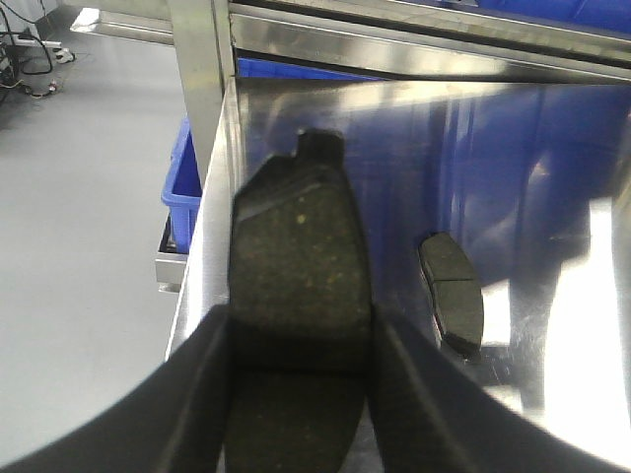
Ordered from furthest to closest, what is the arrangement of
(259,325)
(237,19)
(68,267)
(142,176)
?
(142,176)
(68,267)
(237,19)
(259,325)

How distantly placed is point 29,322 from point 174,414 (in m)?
1.306

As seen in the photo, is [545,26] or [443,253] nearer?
[443,253]

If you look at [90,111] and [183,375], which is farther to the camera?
[90,111]

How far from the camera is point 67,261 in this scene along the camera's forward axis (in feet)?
4.325

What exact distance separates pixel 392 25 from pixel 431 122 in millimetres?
130

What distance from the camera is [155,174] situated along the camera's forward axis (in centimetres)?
157.7

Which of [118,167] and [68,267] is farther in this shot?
[118,167]

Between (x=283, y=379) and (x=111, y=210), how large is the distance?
4.804 ft

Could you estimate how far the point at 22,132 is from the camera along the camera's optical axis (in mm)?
1690

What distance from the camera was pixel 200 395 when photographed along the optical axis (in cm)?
8.1

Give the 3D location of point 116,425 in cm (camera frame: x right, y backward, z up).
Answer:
(-2.6, -6.8, -3.0)

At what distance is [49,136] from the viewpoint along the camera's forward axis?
1.685 metres

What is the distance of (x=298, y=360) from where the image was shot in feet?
0.349

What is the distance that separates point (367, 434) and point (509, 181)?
0.280m

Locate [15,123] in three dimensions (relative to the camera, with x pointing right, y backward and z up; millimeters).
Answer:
(-1003, -1724, 318)

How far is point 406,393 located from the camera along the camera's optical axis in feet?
0.268

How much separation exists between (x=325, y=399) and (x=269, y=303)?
0.027 metres

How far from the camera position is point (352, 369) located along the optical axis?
10.8 cm

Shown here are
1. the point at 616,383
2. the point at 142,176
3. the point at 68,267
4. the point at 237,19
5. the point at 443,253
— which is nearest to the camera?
the point at 616,383

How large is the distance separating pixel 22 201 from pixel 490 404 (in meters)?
1.637

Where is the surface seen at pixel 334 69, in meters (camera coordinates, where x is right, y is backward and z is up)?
(0.039, -0.558, 0.166)

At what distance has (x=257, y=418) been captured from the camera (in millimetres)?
111
